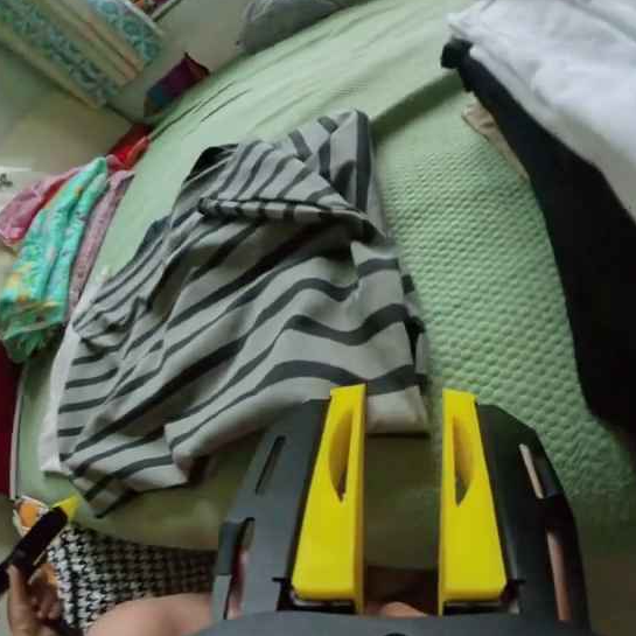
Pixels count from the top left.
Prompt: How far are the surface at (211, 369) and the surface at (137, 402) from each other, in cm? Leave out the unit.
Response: 13.9

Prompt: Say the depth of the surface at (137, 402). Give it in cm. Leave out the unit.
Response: 33.8

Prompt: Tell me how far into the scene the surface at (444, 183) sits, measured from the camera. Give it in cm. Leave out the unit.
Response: 23.2

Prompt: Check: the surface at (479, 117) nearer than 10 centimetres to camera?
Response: no

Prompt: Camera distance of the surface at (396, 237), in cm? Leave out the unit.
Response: 23.7

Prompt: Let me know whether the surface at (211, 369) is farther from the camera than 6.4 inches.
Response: yes

